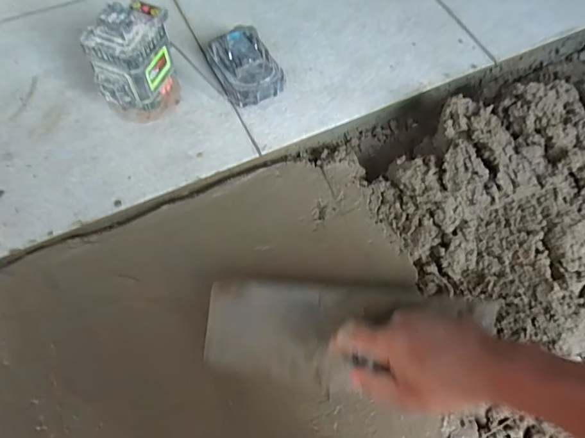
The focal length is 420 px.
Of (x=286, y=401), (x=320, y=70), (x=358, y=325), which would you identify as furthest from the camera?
(x=320, y=70)

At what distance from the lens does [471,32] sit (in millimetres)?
687

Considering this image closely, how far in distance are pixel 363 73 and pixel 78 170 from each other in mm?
426

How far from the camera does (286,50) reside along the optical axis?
2.154 ft

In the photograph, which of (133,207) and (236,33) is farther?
(236,33)

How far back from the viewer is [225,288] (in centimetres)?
44.1

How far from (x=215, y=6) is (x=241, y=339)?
55.3 cm

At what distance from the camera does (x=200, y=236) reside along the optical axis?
52.7 cm

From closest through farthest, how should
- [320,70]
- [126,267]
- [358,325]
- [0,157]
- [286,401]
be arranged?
[358,325], [286,401], [126,267], [0,157], [320,70]

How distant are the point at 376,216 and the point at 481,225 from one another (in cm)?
13.1

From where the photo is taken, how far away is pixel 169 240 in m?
0.522

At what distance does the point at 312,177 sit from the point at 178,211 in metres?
0.179

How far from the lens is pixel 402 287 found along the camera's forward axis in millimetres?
487

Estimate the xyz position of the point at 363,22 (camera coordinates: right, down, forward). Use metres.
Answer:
(0.116, -0.322, 0.687)

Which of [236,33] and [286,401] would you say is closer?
[286,401]

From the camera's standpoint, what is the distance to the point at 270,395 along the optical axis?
0.431 m

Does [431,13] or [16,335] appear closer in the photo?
[16,335]

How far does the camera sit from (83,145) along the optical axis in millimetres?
563

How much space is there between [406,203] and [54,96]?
0.516 m

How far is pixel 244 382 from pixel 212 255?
157 mm

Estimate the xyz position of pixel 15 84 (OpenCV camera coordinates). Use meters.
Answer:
(-0.403, -0.197, 0.613)

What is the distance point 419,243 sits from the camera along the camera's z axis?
0.507 m

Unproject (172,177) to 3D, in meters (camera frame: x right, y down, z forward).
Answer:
(-0.156, -0.055, 0.546)
